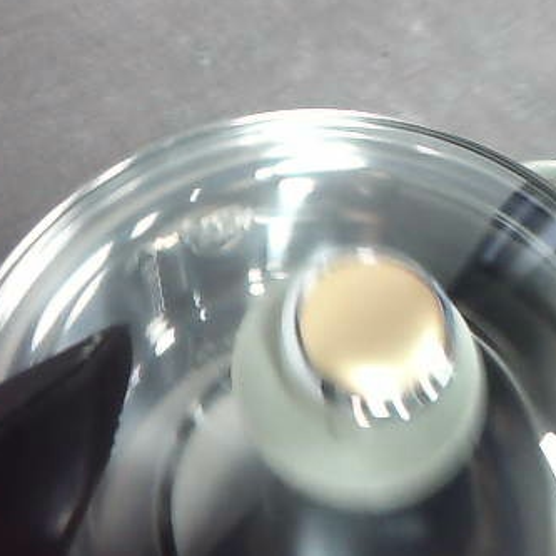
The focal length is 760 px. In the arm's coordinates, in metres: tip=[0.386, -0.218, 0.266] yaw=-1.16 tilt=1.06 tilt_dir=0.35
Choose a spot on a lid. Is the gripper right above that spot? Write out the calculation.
Lid: at (386, 394)
Spot straight below the gripper: (352, 504)
Offset right in the picture: about 0.007 m
Offset up in the picture: about 0.019 m
Picture right, in the arm's axes = (cos(yaw), sin(yaw)) = (cos(-1.16), sin(-1.16)) = (0.399, -0.917)
Picture up, in the arm's axes = (-sin(yaw), cos(yaw)) = (0.917, 0.399)
Move = offset right * picture right + offset up * picture up = 0.007 * (0.399, -0.917) + 0.019 * (0.917, 0.399) = (0.020, 0.001) m
New position = tip + move = (0.386, -0.218) + (0.020, 0.001) = (0.406, -0.217) m
Length of the move = sqrt(0.020^2 + 0.001^2) = 0.02002 m
Lined up (within 0.02 m)? 0.02002 >= 0.02, so no
